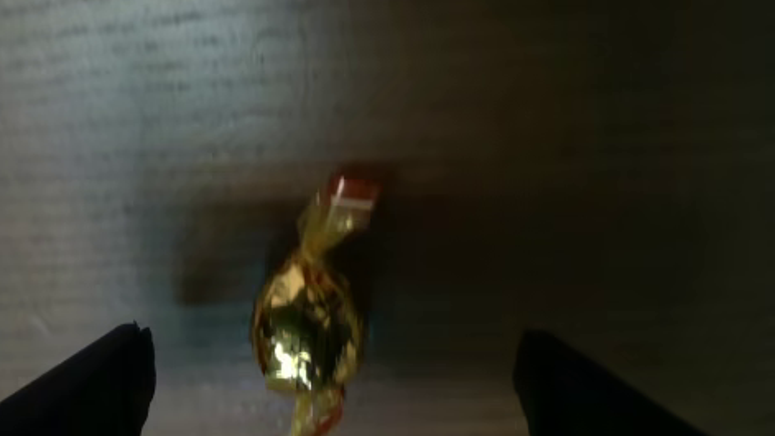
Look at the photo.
What's the camera depth reading for the gold-wrapped candy at <308, 333>? Measure in cm.
9.4
Which side of the fingers is the gold-wrapped candy at <308, 333> on, and how far over? Measure in cm. Count right as positive.
-0.6
